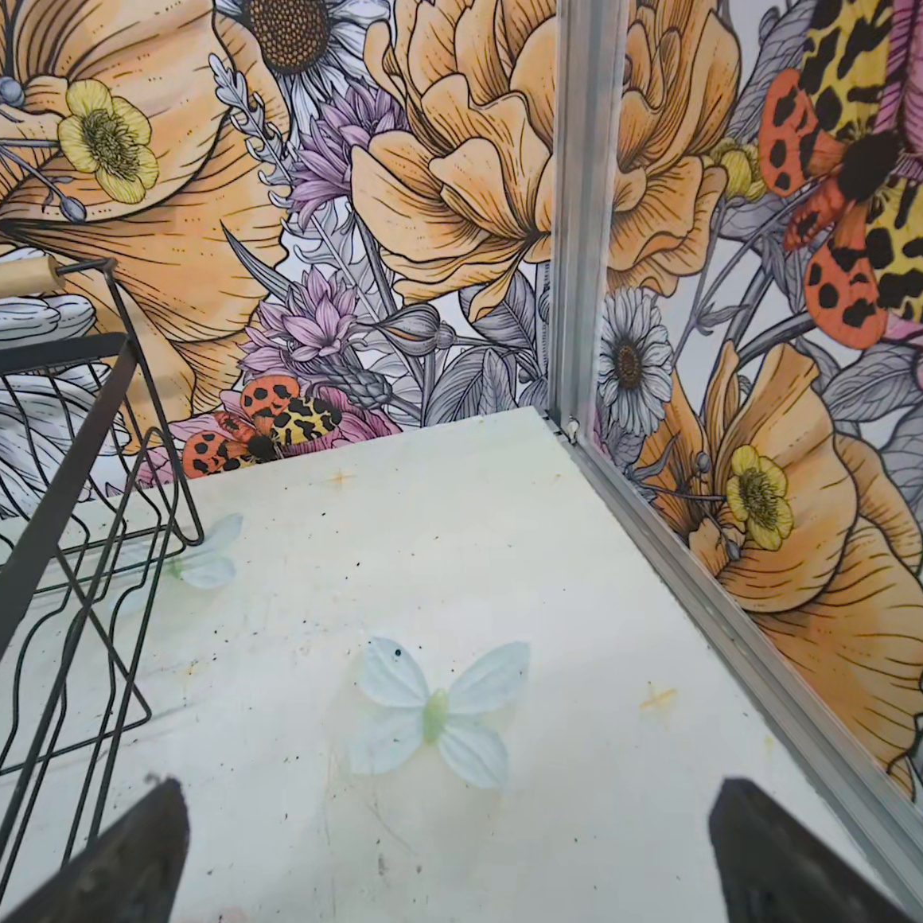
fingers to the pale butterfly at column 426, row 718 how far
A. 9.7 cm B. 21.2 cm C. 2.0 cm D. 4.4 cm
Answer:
B
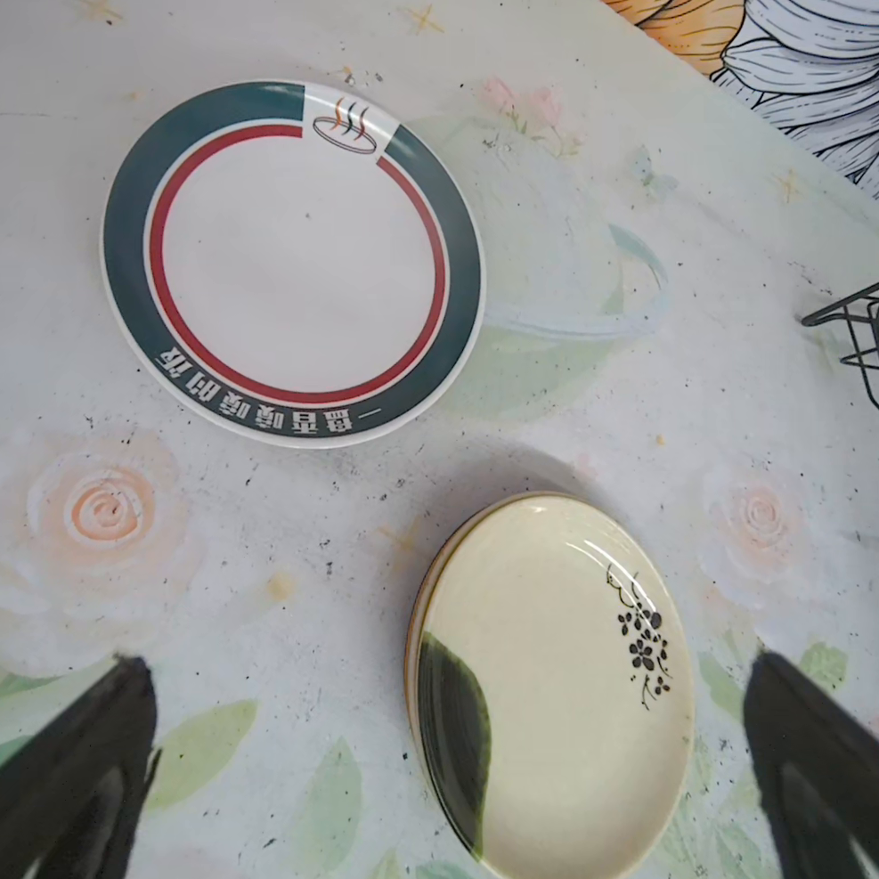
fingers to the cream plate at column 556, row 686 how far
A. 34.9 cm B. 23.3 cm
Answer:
B
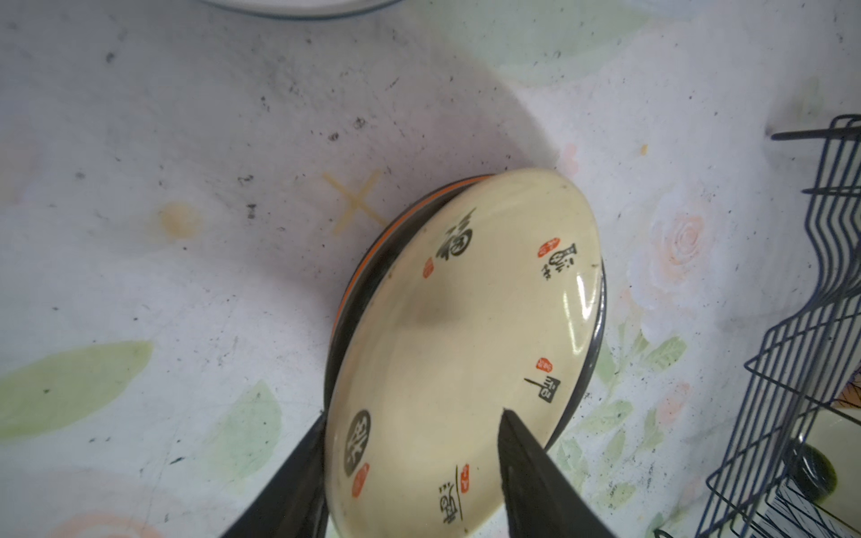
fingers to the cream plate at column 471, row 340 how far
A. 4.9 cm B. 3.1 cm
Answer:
A
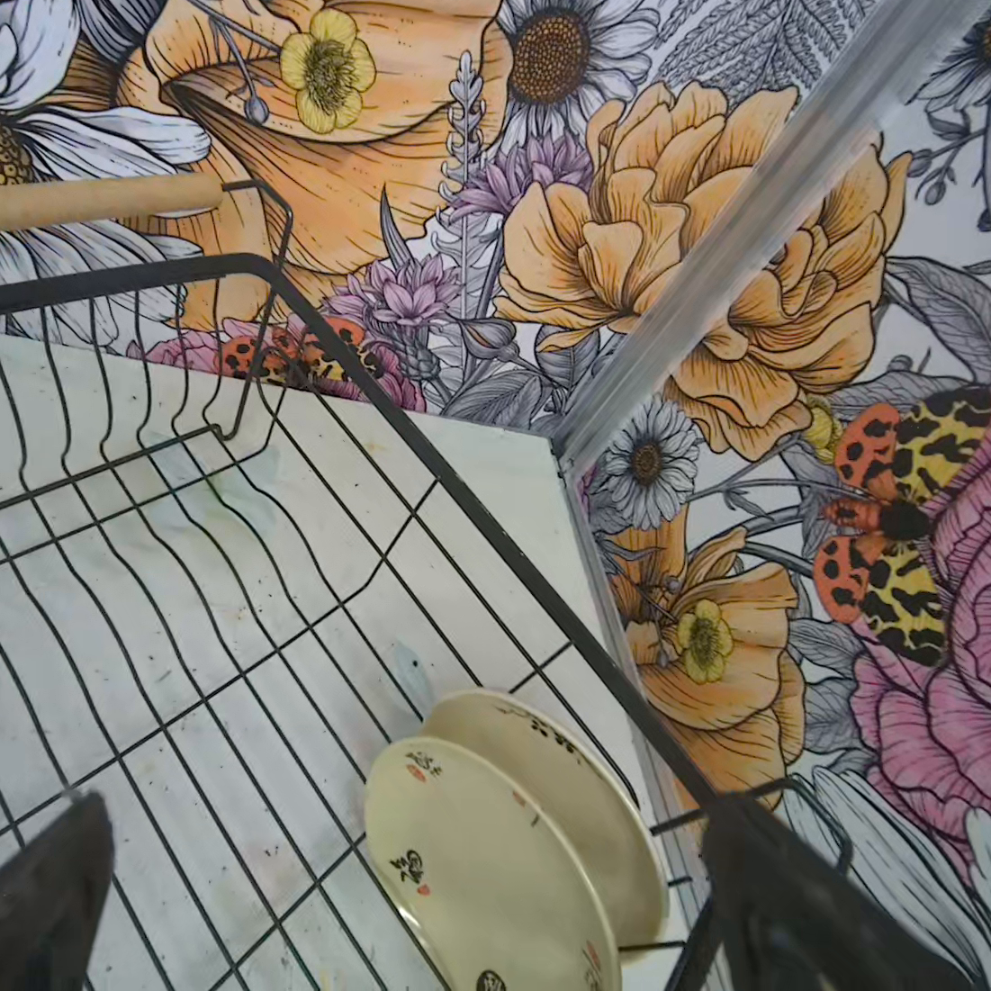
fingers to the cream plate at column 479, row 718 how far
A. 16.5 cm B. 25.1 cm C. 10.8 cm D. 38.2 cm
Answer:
B
